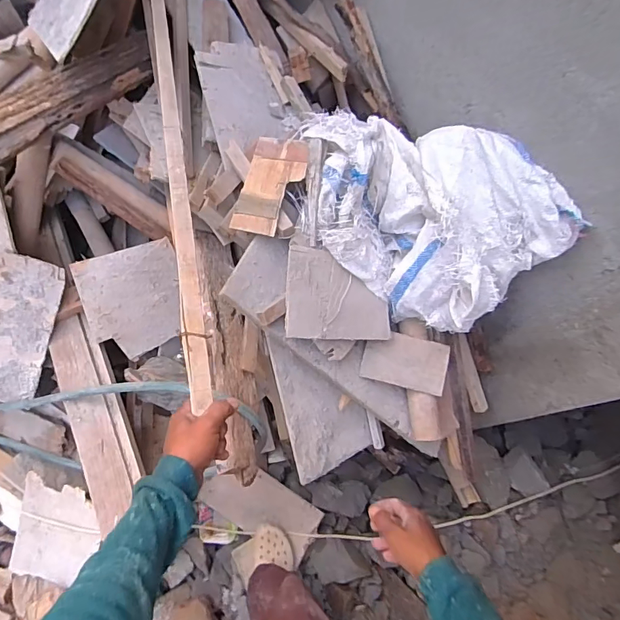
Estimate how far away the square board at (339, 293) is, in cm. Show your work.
Opposite edges: (285, 304), (387, 304)
Physical size ≈ 20.5 cm
Size in pixels = 387 − 285 = 102 px
Focal length ≈ 430 px
Distance from the camera = focal length × physical size ÷ size in pixels = 430 × 20.5 ÷ 102 = 86.4 cm
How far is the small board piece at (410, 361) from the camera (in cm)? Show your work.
Opposite edges: (363, 352), (446, 372)
Physical size ≈ 18.5 cm
Size in pixels = √((446 − 363)² + (372 − 352)²) = 85 px
Distance from the camera = focal length × physical size ÷ size in pixels = 430 × 18.5 ÷ 85 = 93.6 cm
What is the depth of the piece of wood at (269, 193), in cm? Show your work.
Opposite edges: (288, 139), (254, 234)
Physical size ≈ 19.5 cm
Size in pixels = √((288 − 254)² + (234 − 139)²) = 101 px
Distance from the camera = focal length × physical size ÷ size in pixels = 430 × 19.5 ÷ 101 = 83.0 cm
